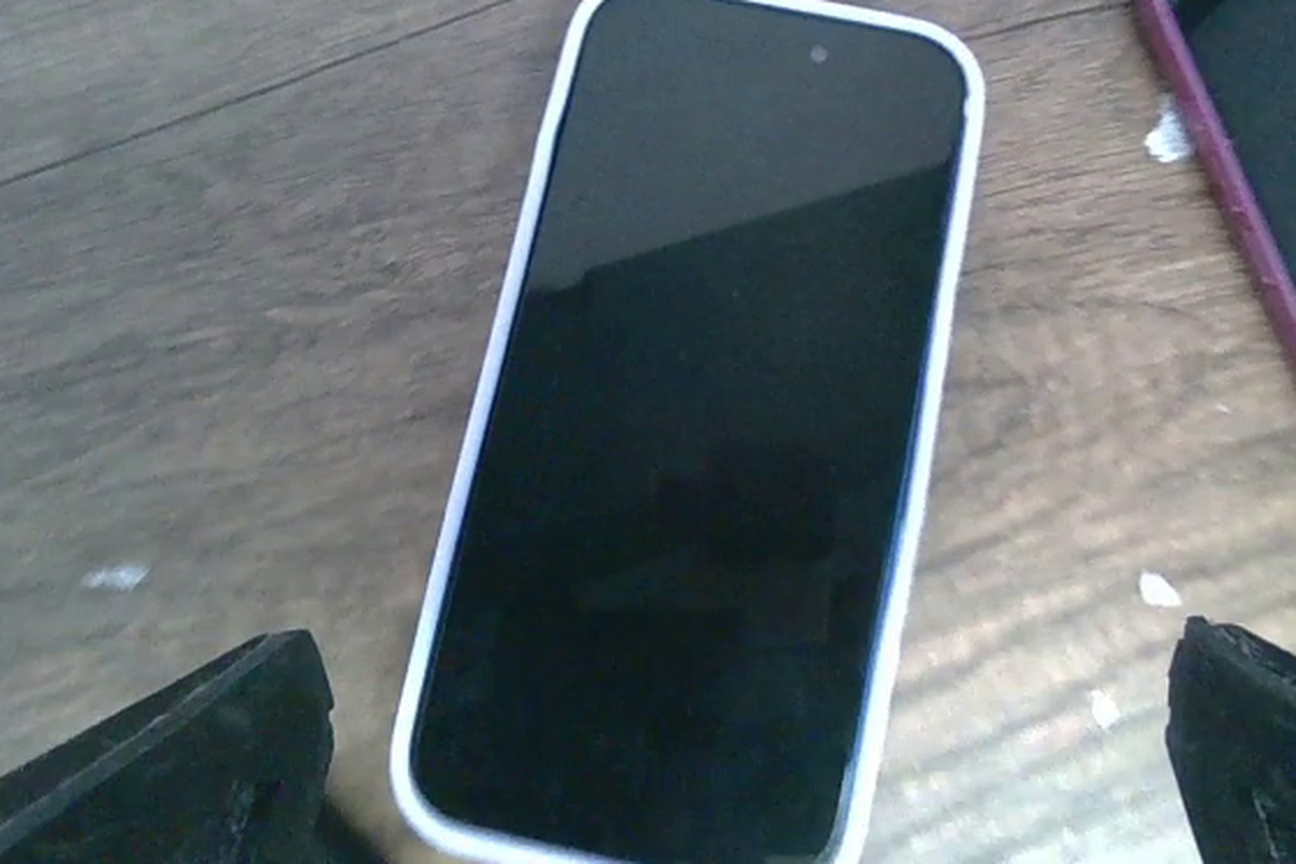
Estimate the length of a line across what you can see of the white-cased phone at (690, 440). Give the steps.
Actual span ≈ 7.7 cm
Endpoints: (476, 398), (928, 488)
Apparent span = √((928 - 476)² + (488 - 398)²) = 461 px
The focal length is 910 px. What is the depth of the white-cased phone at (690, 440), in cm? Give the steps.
Distance = focal length · actual span / apparent span = 910 · 7.7 / 461 = 15.2 cm
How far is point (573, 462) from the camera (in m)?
0.15
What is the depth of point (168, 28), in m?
0.17
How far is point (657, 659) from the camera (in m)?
0.15
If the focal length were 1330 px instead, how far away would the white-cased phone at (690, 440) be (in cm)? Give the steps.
Distance = focal length · actual span / apparent span = 1330 · 7.7 / 461 = 22.2 cm
